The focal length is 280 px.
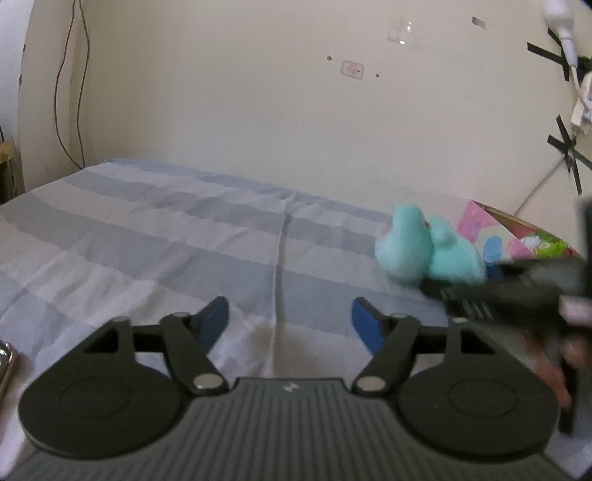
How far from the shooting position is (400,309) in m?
0.225

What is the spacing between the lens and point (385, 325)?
0.344ft

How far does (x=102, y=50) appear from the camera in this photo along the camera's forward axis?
30.3cm

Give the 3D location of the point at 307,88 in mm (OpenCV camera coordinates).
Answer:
(20, -222, 351)

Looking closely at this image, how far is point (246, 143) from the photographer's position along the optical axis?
1.301 ft

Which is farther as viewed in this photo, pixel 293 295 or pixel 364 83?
pixel 364 83

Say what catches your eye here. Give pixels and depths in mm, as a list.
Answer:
- toy (426, 252): 234 mm
- striped bedsheet (167, 237): 257 mm

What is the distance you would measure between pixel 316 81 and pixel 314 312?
316 mm

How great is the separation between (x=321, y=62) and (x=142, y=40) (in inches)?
11.65

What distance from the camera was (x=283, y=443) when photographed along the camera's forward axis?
0.041 metres

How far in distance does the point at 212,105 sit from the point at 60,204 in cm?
26.2

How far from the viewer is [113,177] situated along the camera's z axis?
1.153 feet

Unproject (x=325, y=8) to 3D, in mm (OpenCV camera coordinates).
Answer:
(45, -337, 285)

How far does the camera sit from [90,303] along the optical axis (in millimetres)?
158

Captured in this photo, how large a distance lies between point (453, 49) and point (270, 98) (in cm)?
30.3

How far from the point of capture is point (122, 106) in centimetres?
36.3

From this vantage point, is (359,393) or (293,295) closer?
(359,393)
